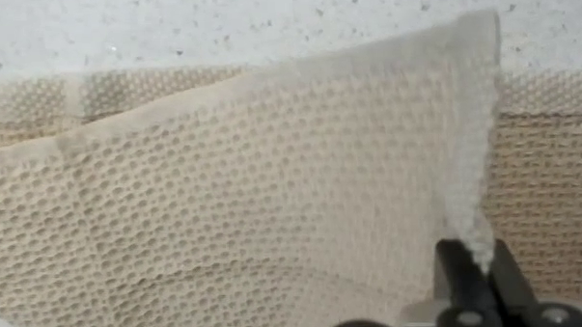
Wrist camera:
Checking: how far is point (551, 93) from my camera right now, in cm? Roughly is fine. Roughly 25 centimetres.
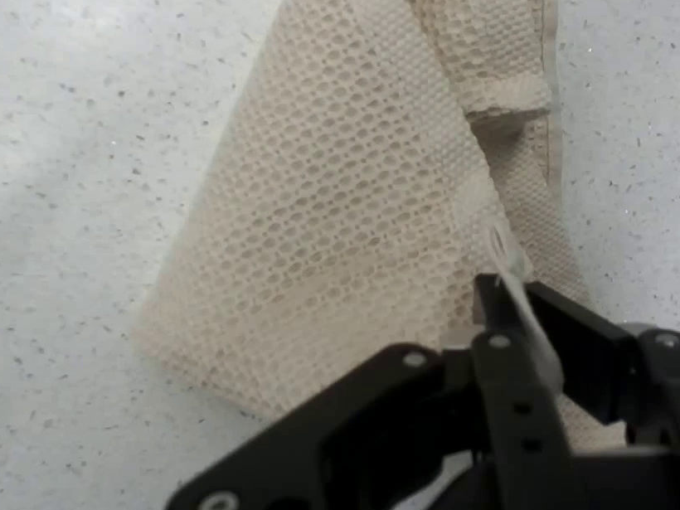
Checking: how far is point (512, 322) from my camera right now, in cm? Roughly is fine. Roughly 14 centimetres.
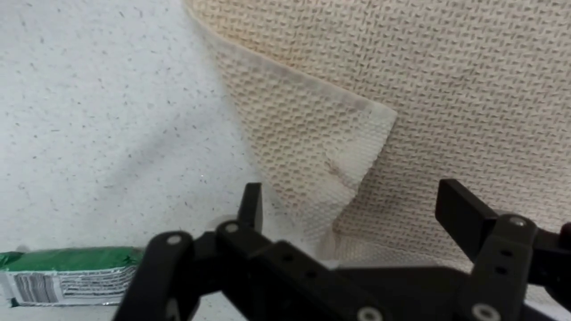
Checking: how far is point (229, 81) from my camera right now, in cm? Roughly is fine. Roughly 17 centimetres.
